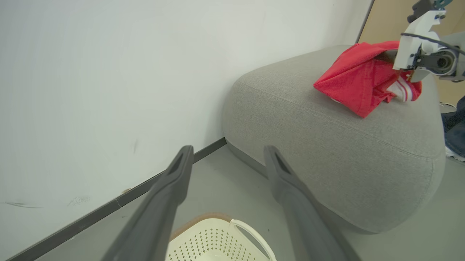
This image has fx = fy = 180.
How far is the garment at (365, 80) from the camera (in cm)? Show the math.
Real size ≈ 13.2 cm
Edge pixels: (348, 49), (378, 104)
Size in pixels = √((378 − 348)² + (104 − 49)²) = 63 px
Distance from the camera = focal length × real size ÷ size in pixels = 180 × 13.2 ÷ 63 = 37.7 cm
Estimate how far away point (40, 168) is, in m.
0.34
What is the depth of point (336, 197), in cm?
42.3
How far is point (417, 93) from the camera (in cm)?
36.2
